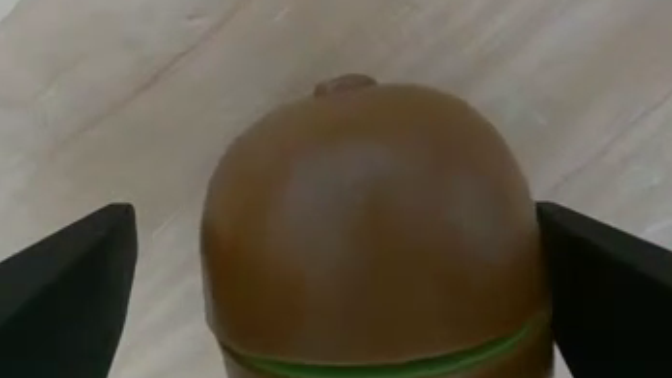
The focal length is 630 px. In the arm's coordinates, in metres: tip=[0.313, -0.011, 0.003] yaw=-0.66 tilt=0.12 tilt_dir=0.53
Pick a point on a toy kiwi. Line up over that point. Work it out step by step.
Toy kiwi: at (379, 288)
Going straight down, the gripper lands at: (336, 236)
Offset right in the image ~ 0.002 m
Offset up in the image ~ 0.004 m
Image right, in the arm's axes = (cos(yaw), sin(yaw)) = (cos(-0.66), sin(-0.66)) = (0.790, -0.613)
Image up, in the arm's axes = (-sin(yaw), cos(yaw)) = (0.613, 0.790)
Move = offset right * image right + offset up * image up = 0.002 * (0.790, -0.613) + 0.004 * (0.613, 0.790) = (0.004, 0.002) m
Target = tip + move = (0.313, -0.011) + (0.004, 0.002) = (0.317, -0.009) m
Length of the move = sqrt(0.004**2 + 0.002**2) = 0.004 m
Lined up before the move (within 0.02 m)? 0.004 < 0.02, so yes
